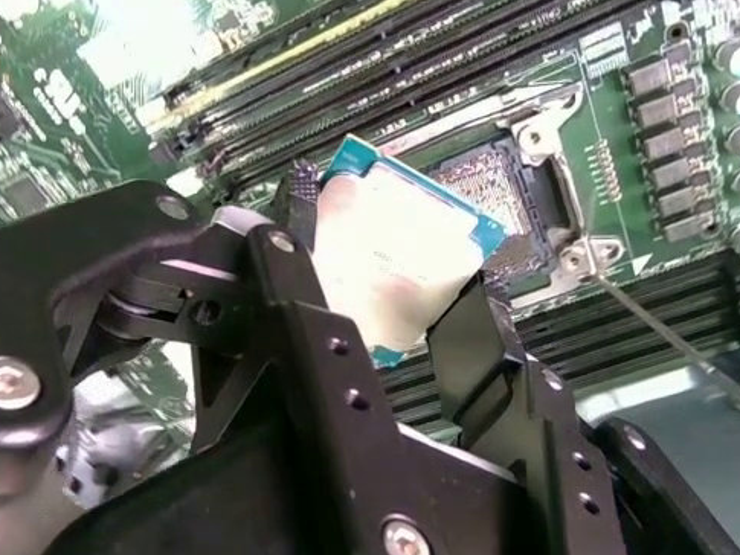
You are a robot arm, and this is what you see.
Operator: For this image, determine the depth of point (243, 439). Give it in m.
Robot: 0.073
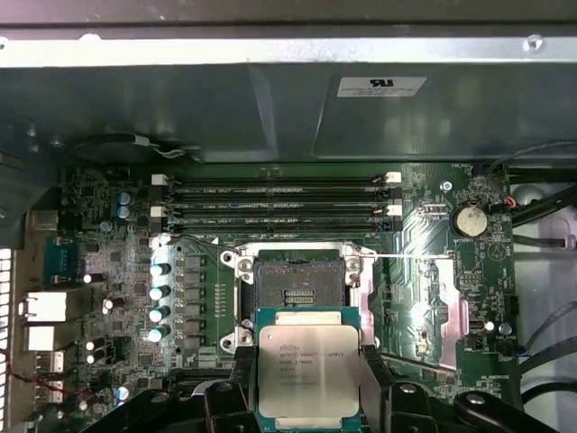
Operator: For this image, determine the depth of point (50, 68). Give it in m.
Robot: 0.093
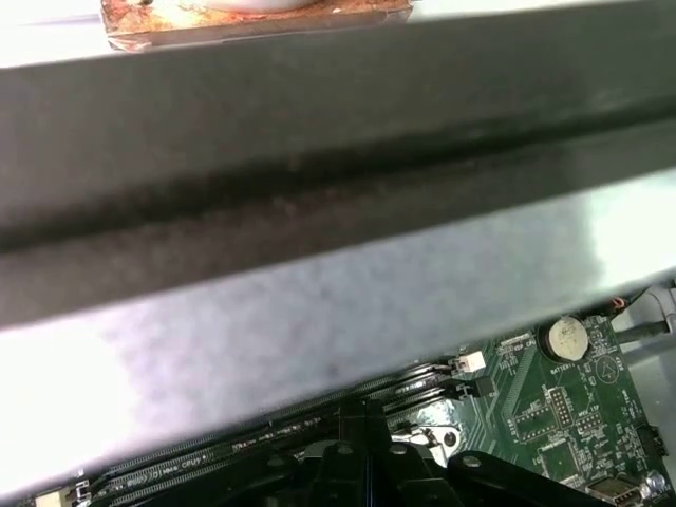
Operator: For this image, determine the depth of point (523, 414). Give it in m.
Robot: 0.178
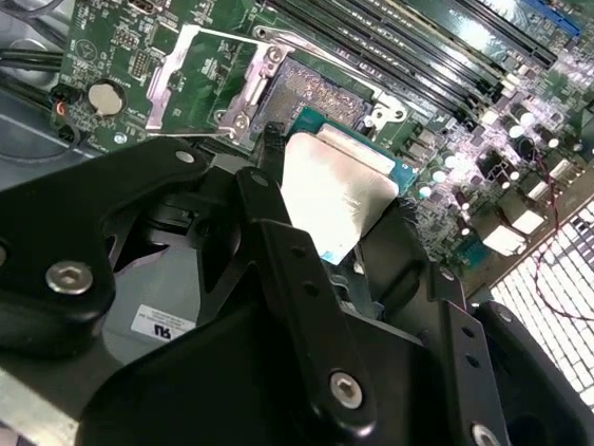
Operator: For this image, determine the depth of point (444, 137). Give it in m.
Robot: 0.262
